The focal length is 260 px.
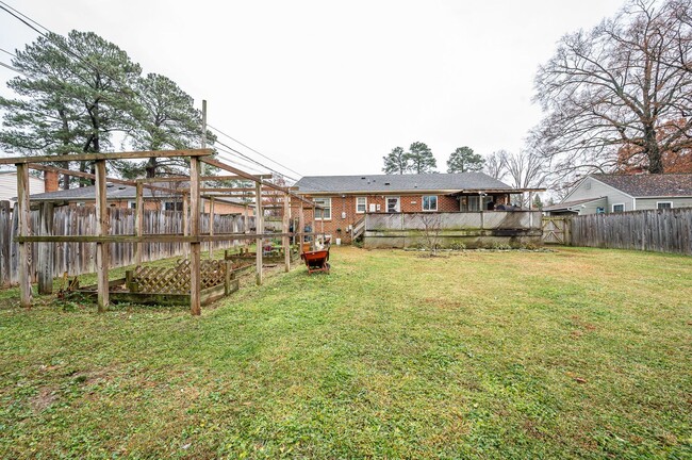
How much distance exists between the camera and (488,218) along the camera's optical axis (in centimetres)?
1498

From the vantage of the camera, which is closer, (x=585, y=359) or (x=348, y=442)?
(x=348, y=442)

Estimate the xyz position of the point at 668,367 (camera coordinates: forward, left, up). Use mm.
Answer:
(2732, -3379, -1446)

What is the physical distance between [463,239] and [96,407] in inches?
622

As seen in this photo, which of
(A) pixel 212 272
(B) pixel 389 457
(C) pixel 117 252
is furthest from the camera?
(C) pixel 117 252

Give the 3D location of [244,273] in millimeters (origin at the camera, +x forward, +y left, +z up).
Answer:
(8523, 3327, -1411)

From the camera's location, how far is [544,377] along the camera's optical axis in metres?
2.56

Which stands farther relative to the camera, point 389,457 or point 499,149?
point 499,149

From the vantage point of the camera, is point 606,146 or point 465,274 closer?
point 465,274

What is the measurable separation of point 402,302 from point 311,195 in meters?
15.8

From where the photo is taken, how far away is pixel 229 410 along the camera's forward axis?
213 cm

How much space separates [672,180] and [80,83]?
45.0 meters

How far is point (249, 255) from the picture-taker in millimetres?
10227

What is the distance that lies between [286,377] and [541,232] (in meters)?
16.8

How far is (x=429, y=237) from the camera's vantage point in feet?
49.4

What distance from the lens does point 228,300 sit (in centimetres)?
544

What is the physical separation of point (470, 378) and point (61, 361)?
4.51 metres

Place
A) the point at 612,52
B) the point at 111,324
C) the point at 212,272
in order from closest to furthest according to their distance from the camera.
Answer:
1. the point at 111,324
2. the point at 212,272
3. the point at 612,52

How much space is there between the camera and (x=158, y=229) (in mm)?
11227

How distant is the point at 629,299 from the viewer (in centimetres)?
511

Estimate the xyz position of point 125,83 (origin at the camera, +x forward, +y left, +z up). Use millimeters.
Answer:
(18875, 16009, 10608)

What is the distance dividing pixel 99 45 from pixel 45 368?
1067 inches

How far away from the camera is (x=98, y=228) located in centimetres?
471
